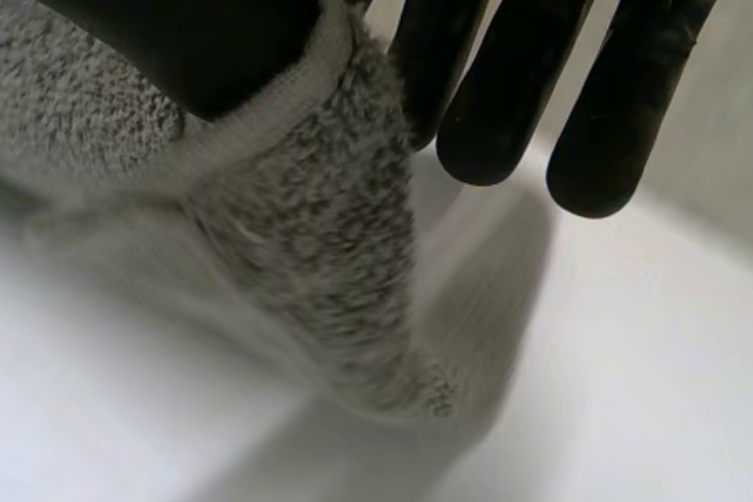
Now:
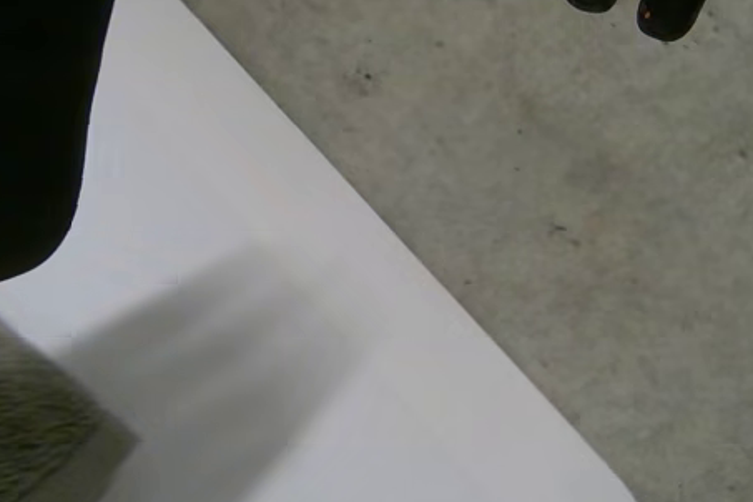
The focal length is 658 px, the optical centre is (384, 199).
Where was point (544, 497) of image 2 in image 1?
out of view
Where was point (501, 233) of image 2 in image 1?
out of view
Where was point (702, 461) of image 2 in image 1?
out of view
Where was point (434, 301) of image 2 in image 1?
out of view
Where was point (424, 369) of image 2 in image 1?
out of view
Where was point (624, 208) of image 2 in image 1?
out of view
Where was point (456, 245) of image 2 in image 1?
out of view
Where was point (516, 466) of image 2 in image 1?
out of view
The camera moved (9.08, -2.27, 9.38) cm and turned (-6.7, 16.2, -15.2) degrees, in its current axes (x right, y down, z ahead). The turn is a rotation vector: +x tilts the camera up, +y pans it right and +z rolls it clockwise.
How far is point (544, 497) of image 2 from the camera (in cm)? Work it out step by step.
In image 1: out of view, so can't triangulate
Estimated depth: about 45.4 cm
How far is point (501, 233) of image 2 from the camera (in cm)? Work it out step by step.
In image 1: out of view, so can't triangulate
Estimated depth: about 55.2 cm
